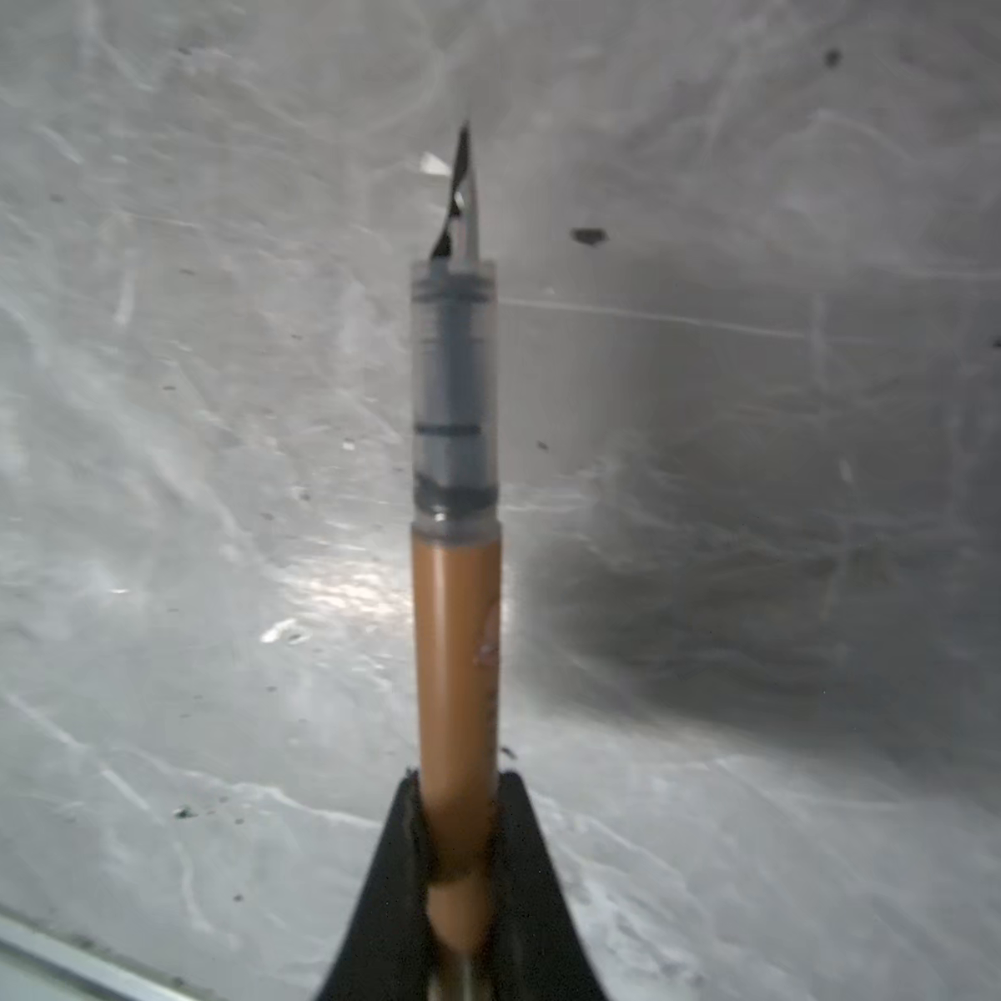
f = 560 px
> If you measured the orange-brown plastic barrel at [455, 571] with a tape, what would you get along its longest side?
54 mm
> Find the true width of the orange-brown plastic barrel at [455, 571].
11 mm
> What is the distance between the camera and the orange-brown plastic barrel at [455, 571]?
72 mm
